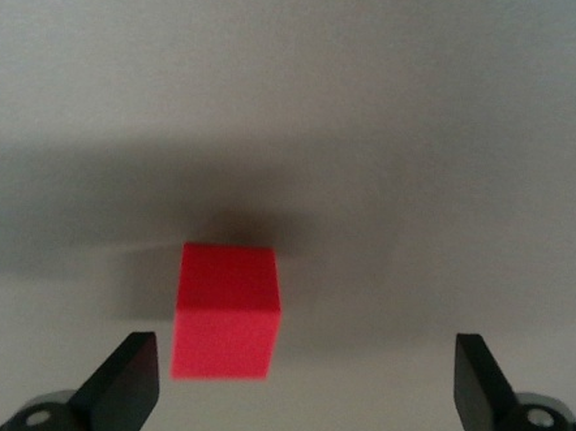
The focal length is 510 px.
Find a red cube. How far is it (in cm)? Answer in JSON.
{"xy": [227, 310], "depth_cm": 16.4}
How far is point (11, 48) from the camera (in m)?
0.14
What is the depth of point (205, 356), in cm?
17.1
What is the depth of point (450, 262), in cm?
21.7
